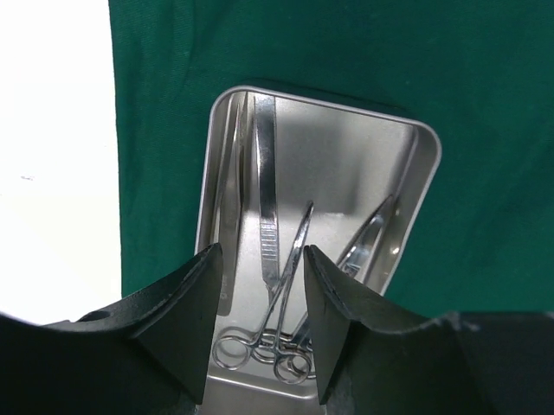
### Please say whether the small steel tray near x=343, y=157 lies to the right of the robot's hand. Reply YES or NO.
YES

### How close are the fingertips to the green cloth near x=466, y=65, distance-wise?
10.9 cm

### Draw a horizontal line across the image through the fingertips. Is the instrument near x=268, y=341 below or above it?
below

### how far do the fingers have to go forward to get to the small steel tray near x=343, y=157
3.5 cm

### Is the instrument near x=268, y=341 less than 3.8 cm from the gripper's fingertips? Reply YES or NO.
NO

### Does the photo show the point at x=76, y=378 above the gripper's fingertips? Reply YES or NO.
NO

